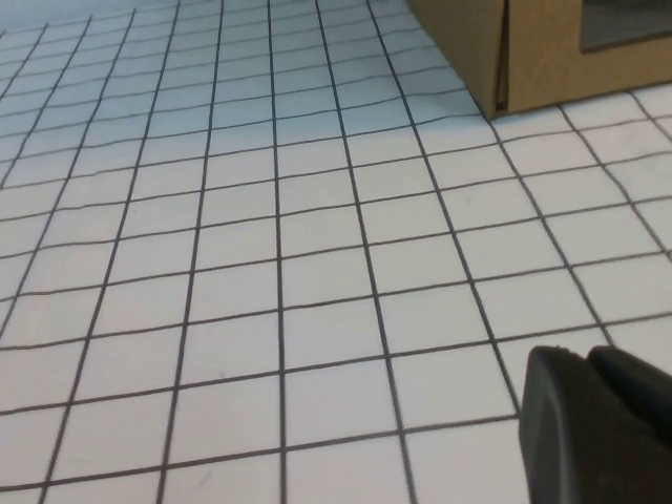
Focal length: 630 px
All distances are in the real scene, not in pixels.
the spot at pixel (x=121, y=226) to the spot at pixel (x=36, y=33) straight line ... 15.7 inches
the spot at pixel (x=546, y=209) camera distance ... 14.0 inches
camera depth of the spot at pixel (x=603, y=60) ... 16.1 inches
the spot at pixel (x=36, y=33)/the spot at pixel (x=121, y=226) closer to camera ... The spot at pixel (x=121, y=226)
